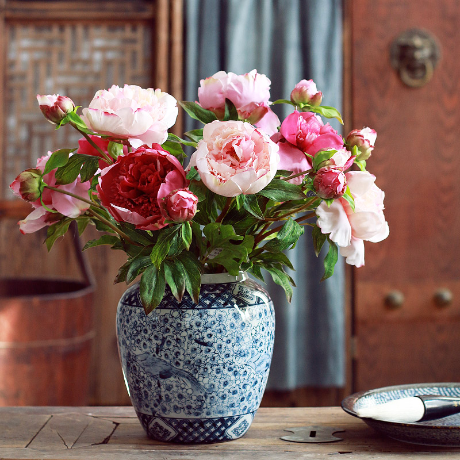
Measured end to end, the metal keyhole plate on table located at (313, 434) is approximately 0.1 m.
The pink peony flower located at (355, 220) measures 0.1 m across.
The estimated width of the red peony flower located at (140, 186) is 0.1 m.
